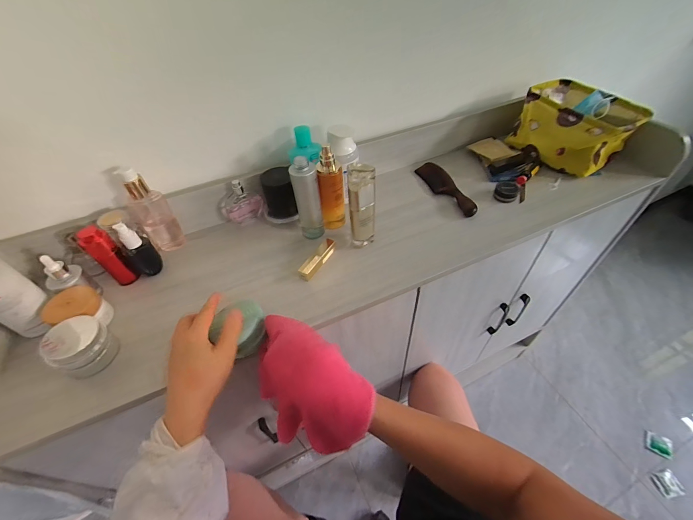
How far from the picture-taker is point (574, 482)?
39.26 inches

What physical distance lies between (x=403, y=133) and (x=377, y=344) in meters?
0.45

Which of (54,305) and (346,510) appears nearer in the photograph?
(54,305)

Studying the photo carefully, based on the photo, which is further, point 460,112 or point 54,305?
point 460,112

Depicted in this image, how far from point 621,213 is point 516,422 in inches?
31.62

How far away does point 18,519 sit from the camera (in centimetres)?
74.9

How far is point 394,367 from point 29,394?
2.002 ft

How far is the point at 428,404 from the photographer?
713 millimetres

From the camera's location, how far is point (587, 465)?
1.00m

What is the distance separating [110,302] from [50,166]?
0.890 feet

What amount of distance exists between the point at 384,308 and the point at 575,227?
2.044 feet

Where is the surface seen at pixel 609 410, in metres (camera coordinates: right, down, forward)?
(0.964, 0.551, 1.108)

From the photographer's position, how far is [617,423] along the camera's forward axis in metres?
1.06

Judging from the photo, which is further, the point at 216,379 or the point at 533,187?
the point at 533,187

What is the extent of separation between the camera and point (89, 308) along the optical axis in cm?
42.7

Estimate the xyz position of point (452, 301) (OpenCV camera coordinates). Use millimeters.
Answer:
(209, 82, 592)

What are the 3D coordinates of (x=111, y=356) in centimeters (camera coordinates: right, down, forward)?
(-32.3, 13.3, 41.6)

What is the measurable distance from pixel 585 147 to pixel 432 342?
1.640 ft

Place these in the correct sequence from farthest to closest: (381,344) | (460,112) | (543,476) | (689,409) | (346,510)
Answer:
(689,409) > (346,510) > (460,112) > (381,344) > (543,476)

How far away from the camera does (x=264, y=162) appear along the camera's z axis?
1.925 feet

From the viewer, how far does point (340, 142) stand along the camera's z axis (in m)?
0.54

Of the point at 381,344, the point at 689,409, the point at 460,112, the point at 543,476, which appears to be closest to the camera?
the point at 543,476

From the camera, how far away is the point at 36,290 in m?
0.43
